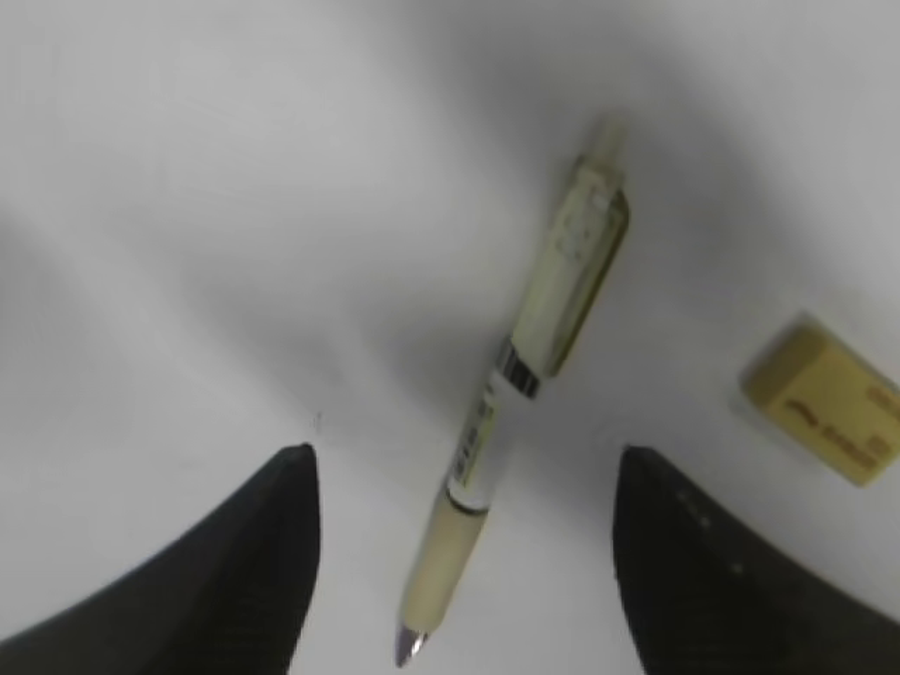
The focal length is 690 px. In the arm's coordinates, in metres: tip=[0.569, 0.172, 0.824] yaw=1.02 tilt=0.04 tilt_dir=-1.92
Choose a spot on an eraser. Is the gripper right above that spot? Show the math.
Eraser: pixel (826, 418)
Where the gripper would land: (471, 383)
Gap right in the picture ≈ 0.080 m
Gap up in the picture ≈ -0.002 m
Picture right, in the arm's axes = (cos(yaw), sin(yaw)) = (cos(1.02), sin(1.02)) = (0.523, 0.852)
Picture up, in the arm's axes = (-sin(yaw), cos(yaw)) = (-0.852, 0.523)
Move = gap right × picture right + gap up × picture up = 0.080 × (0.523, 0.852) + (-0.002) × (-0.852, 0.523) = (0.044, 0.067) m
Goal = tip + move = (0.569, 0.172) + (0.044, 0.067) = (0.613, 0.239) m
Length of the move = √(0.044² + 0.067²) = 0.080 m
Lined up (within 0.02 m)? 0.080 ≥ 0.02, so no
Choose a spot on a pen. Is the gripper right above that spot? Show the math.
Pen: pixel (528, 374)
Where the gripper would land: (471, 383)
Gap right in the picture ≈ 0.013 m
Gap up in the picture ≈ 0.006 m
Picture right, in the arm's axes = (cos(yaw), sin(yaw)) = (cos(1.02), sin(1.02)) = (0.523, 0.852)
Picture up, in the arm's axes = (-sin(yaw), cos(yaw)) = (-0.852, 0.523)
Move = gap right × picture right + gap up × picture up = 0.013 × (0.523, 0.852) + 0.006 × (-0.852, 0.523) = (0.002, 0.014) m
Goal = tip + move = (0.569, 0.172) + (0.002, 0.014) = (0.571, 0.186) m
Length of the move = √(0.002² + 0.014²) = 0.014 m
Lined up (within 0.02 m)? 0.014 < 0.02, so yes
